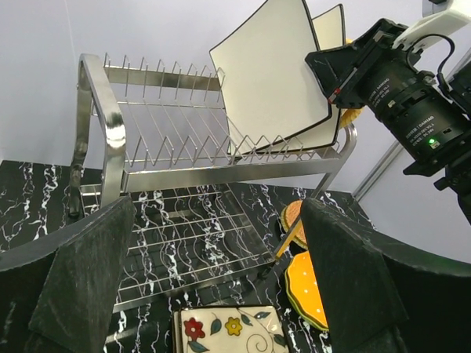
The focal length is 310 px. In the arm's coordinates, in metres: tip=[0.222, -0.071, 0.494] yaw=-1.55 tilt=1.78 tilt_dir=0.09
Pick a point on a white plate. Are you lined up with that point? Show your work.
White plate: pixel (273, 98)
Where the gripper would land if lowered straight down: below the image
Error right in the image ≈ 0.106 m
Error up in the image ≈ 0.344 m
Image right, in the arm's axes = (cos(yaw), sin(yaw)) = (cos(-1.55), sin(-1.55)) = (0.021, -1.000)
Image up, in the arm's axes = (-sin(yaw), cos(yaw)) = (1.000, 0.021)
Move = error right × image right + error up × image up = 0.106 × (0.021, -1.000) + 0.344 × (1.000, 0.021) = (0.346, -0.099) m
Goal = tip + move = (0.222, -0.071) + (0.346, -0.099) = (0.568, -0.170) m
Distance to move = √(0.346² + (-0.099)²) = 0.360 m
Lined up (within 0.02 m)? 0.360 ≥ 0.02, so no
